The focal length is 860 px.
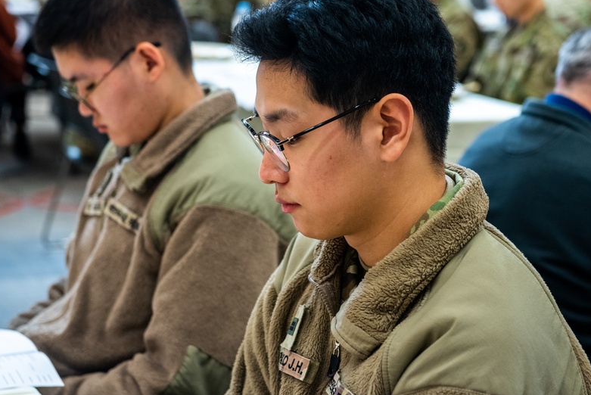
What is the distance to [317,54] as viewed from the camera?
94 cm

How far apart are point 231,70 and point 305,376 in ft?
8.84

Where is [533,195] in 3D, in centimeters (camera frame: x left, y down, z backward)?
(-47, 0, -170)

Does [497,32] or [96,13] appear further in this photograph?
[497,32]

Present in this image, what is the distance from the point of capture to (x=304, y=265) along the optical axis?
1152 mm

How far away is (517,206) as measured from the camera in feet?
5.59

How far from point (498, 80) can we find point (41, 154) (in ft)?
10.1

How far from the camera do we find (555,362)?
93 cm

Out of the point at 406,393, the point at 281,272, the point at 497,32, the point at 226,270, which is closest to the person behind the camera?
the point at 406,393

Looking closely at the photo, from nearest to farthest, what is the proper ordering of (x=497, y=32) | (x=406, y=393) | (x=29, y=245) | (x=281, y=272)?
1. (x=406, y=393)
2. (x=281, y=272)
3. (x=29, y=245)
4. (x=497, y=32)

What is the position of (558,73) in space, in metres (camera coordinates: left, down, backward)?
(-0.61, -0.29, -1.98)

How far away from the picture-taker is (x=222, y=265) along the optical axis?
1.45 meters

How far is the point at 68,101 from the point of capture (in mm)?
3986

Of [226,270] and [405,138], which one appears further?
[226,270]

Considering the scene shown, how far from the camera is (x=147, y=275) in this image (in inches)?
60.7

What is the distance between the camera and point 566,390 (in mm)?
940

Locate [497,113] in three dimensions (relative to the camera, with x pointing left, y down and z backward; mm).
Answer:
(-735, -304, -3129)

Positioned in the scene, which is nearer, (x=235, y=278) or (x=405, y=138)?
(x=405, y=138)

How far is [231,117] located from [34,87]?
13.1 ft

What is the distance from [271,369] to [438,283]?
0.31 m

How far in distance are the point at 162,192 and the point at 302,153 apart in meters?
0.60

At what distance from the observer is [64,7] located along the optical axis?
5.33ft

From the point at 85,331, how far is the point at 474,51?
3904 mm
